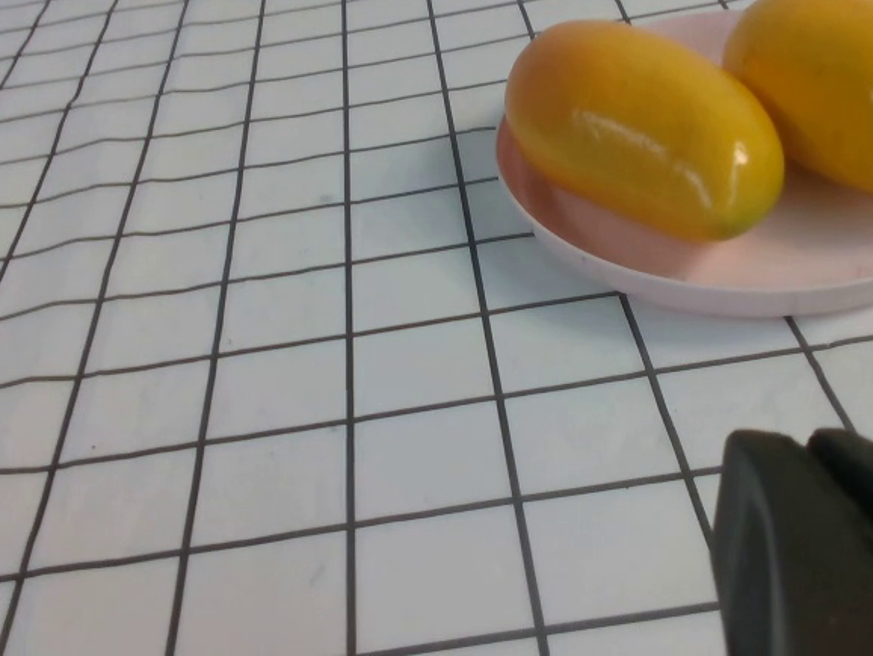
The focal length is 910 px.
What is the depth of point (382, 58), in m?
0.466
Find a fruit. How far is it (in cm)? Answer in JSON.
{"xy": [626, 118], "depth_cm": 29.7}
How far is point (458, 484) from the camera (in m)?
0.262
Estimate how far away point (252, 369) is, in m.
0.311
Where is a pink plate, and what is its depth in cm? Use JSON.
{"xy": [834, 248], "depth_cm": 30.7}
